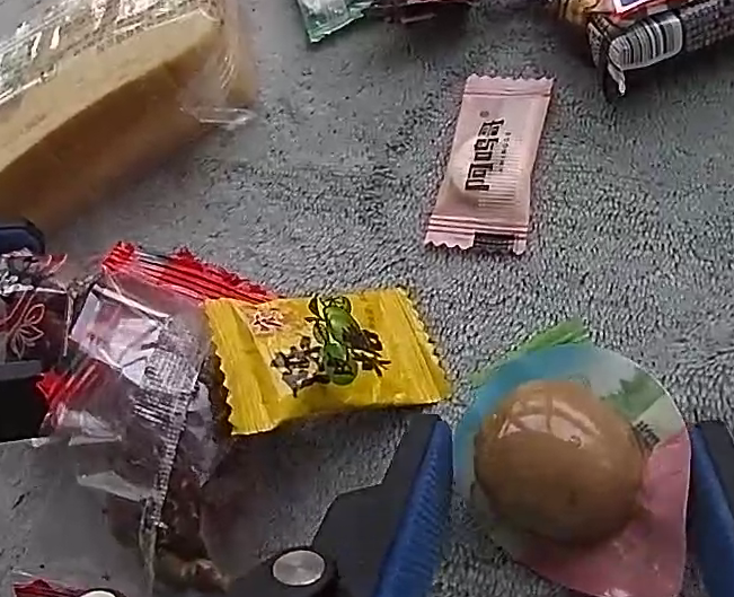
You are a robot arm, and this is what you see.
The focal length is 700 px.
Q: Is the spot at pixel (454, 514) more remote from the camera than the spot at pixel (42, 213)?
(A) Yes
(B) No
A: (B) No
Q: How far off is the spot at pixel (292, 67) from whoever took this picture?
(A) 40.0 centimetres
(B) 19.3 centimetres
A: (B) 19.3 centimetres
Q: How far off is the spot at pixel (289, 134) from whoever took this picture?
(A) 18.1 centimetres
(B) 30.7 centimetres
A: (A) 18.1 centimetres
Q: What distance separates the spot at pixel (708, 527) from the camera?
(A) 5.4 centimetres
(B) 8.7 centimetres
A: (B) 8.7 centimetres
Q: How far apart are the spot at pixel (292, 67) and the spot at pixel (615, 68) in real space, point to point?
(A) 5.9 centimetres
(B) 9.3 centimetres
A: (B) 9.3 centimetres
